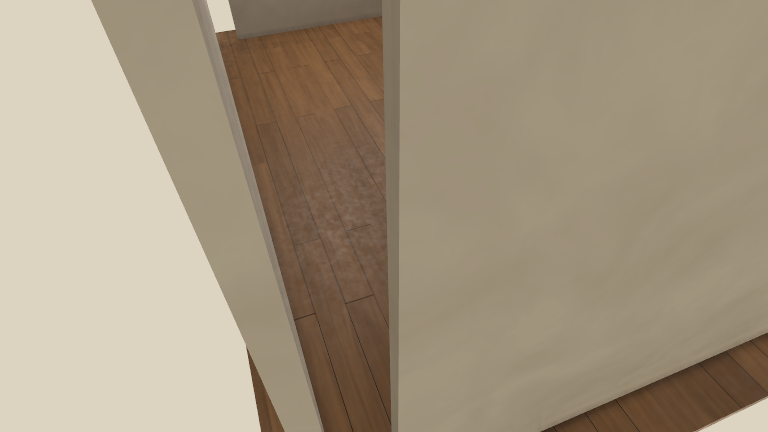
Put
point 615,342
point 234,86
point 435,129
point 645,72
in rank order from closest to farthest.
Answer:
point 435,129
point 645,72
point 615,342
point 234,86

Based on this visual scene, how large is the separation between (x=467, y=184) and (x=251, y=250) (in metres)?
0.300

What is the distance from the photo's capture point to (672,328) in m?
1.418

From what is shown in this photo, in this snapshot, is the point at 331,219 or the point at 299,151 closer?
the point at 331,219

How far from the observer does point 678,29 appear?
1.902 feet

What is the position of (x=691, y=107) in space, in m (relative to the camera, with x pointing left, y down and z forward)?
(-0.471, -0.166, 0.698)

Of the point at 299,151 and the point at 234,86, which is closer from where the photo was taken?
the point at 299,151

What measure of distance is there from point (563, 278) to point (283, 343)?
22.28 inches

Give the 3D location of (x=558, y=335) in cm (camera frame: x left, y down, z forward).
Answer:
(-42.8, 29.3, 111.8)

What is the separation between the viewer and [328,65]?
12.469 ft

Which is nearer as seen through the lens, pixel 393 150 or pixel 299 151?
pixel 393 150

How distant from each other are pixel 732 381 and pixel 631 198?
151.9 centimetres

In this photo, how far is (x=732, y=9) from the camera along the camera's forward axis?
0.591m

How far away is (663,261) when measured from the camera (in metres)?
1.049

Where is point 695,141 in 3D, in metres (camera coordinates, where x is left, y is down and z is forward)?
(-0.523, -0.125, 0.765)

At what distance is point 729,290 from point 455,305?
1.053 meters

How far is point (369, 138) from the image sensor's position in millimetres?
3035

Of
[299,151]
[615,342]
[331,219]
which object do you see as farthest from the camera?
[299,151]

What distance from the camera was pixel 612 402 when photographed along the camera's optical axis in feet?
5.736

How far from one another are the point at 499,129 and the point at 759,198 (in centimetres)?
80.9

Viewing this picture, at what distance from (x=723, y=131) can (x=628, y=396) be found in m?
1.349

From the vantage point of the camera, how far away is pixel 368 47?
13.229ft

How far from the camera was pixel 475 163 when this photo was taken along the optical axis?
60.9 centimetres
